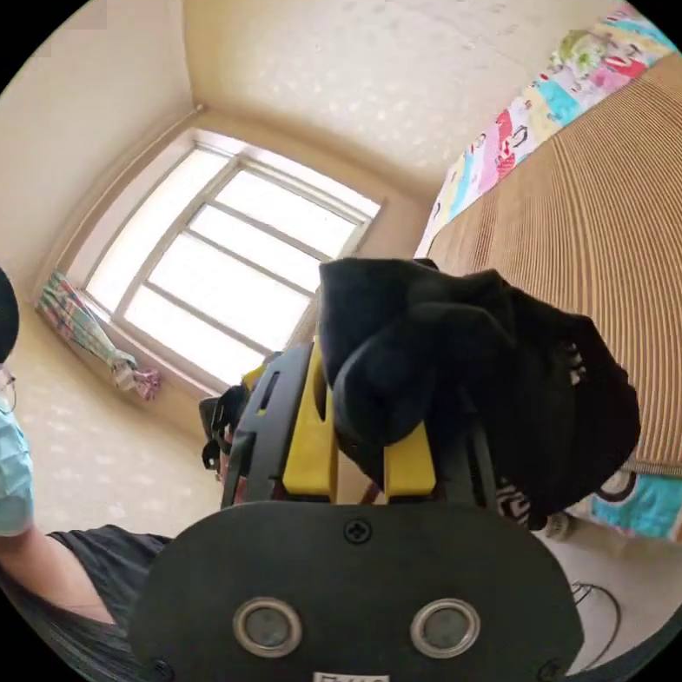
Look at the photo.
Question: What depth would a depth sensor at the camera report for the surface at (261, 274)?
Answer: Approx. 1.59 m

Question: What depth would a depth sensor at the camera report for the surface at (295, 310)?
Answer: Approx. 1.58 m

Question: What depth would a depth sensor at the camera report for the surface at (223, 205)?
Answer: Approx. 1.64 m

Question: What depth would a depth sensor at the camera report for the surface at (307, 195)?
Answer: Approx. 1.75 m

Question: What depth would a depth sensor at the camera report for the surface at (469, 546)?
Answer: Approx. 0.04 m

